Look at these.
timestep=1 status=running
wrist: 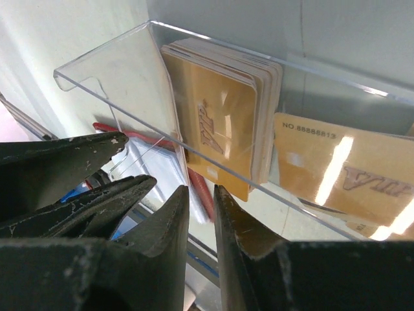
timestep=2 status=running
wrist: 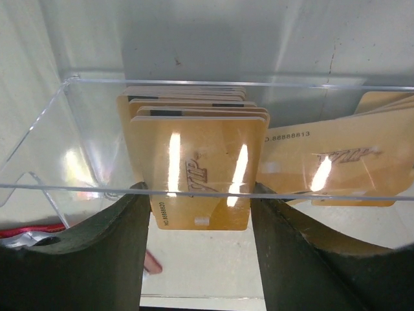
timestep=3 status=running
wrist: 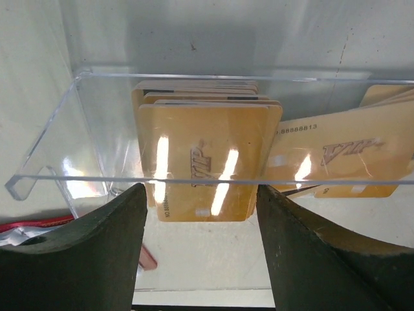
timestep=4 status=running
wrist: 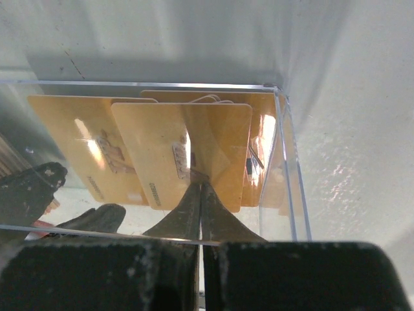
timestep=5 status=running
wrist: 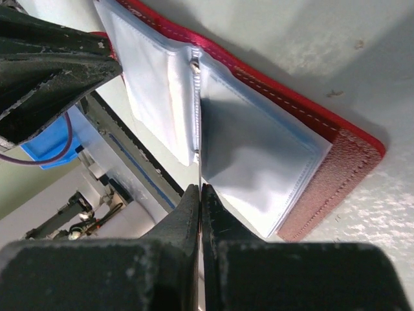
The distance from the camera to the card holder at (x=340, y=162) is 9.8 centimeters.
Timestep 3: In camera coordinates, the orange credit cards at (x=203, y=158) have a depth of 13.0 centimeters.
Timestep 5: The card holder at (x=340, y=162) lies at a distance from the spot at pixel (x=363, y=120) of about 2.0 centimeters.
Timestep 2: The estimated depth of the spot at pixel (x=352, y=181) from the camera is 16.2 centimeters.
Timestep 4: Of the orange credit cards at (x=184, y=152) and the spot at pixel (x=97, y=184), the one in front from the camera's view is the orange credit cards at (x=184, y=152).
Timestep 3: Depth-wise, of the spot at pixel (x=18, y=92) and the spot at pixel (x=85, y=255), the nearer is the spot at pixel (x=85, y=255).
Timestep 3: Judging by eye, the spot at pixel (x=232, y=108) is 11.3 centimeters from the camera.
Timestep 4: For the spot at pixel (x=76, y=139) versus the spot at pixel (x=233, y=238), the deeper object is the spot at pixel (x=76, y=139).
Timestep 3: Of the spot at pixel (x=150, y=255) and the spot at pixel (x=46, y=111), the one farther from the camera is the spot at pixel (x=150, y=255).
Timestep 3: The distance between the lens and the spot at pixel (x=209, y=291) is 32.6 centimeters.
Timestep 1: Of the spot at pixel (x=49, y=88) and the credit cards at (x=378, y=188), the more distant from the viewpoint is the spot at pixel (x=49, y=88).
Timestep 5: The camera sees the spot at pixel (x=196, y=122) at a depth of 15.1 centimeters.
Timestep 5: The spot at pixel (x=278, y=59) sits 9.2 centimeters from the camera.
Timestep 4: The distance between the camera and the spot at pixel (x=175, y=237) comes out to 8.0 centimeters.
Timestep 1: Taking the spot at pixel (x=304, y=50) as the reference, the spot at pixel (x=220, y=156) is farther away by 4.5 centimeters.
